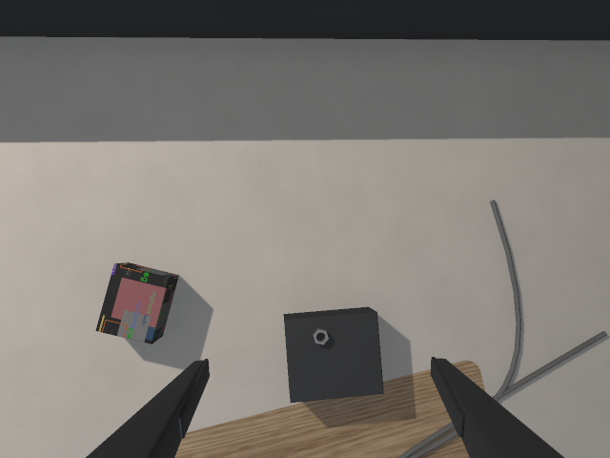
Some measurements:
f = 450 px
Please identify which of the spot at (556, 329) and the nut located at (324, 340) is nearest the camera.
The nut located at (324, 340).
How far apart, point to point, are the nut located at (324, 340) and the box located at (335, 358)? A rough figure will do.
1 in.
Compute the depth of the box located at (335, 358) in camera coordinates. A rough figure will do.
17 in.
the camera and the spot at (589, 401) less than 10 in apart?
No.
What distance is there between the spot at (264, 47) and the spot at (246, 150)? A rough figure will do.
4 in.
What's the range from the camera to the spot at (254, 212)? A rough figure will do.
19 in.
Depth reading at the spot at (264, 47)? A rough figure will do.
19 in.
